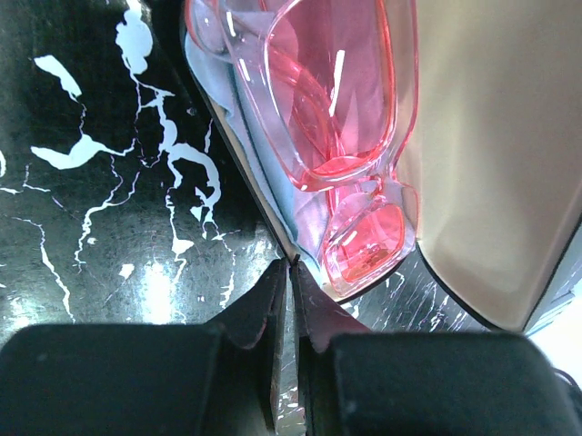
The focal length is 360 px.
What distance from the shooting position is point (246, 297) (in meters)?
0.10

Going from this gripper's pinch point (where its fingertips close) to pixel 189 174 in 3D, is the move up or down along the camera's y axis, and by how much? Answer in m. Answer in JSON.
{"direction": "up", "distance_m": 0.035}

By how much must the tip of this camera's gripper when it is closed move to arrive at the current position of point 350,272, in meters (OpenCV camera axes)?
(0.028, 0.003, 0.007)

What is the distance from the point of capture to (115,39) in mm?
87

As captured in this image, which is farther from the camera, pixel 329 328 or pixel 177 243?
pixel 177 243

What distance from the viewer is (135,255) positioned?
0.413 ft

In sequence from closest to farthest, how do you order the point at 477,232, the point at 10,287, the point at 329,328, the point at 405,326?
1. the point at 329,328
2. the point at 10,287
3. the point at 477,232
4. the point at 405,326

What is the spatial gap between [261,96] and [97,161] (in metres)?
0.05

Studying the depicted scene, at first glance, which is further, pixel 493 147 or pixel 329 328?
pixel 493 147

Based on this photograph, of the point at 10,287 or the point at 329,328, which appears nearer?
the point at 329,328

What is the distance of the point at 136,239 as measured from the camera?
12.3cm

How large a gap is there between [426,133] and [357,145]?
33mm

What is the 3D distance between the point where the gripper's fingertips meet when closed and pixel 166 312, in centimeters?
5.5

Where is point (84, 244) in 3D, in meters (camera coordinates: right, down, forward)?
(-0.067, 0.008, 0.114)

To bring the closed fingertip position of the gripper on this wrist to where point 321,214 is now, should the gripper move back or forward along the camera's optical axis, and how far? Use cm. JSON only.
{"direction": "back", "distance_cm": 1.9}

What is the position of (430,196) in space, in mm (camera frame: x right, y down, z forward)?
(58, -10, 148)

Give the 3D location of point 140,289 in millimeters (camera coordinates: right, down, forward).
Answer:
(-59, 26, 136)

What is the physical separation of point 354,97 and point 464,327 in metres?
0.38

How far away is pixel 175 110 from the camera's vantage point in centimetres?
10.4

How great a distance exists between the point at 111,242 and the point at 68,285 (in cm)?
2.1

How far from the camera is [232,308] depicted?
93 mm

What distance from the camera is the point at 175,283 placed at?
5.66 inches

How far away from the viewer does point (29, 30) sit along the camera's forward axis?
0.08 m

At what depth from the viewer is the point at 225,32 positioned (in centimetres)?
8.6

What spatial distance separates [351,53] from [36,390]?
0.347ft

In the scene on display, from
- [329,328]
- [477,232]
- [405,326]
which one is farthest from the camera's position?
[405,326]

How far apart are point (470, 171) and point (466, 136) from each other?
0.01 m
